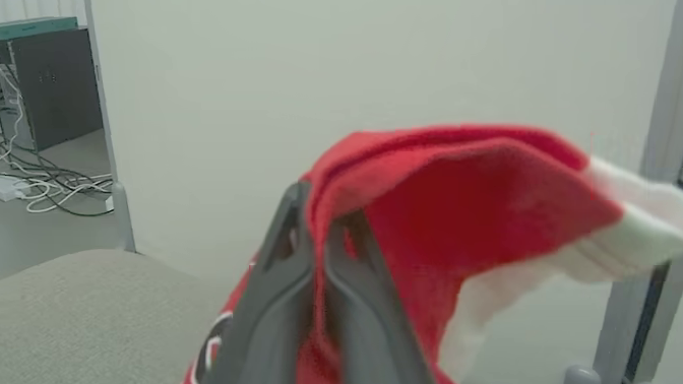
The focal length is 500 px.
[request] Distance from camera: which is greater, the surface at (525, 341) or the surface at (154, 10)? Tell me briefly.
[reply] The surface at (154, 10) is more distant.
[request] Distance from camera: which is greater, the surface at (556, 92) or the surface at (133, 136)? Tell me briefly.
[reply] The surface at (133, 136) is more distant.
[request] Distance from camera: which is greater, the surface at (603, 314) or the surface at (248, 109)? Tell me briefly.
[reply] The surface at (248, 109) is more distant.
[request] Estimate the camera's range to the surface at (141, 259). (Unit: cm) Tell me briefly.
[reply] Looks like 61.5 centimeters.
[request] Work out how far the surface at (133, 136) is from the surface at (141, 259). (Unit: cm) Tell me briefly.
[reply] Approximately 46.0 centimeters.
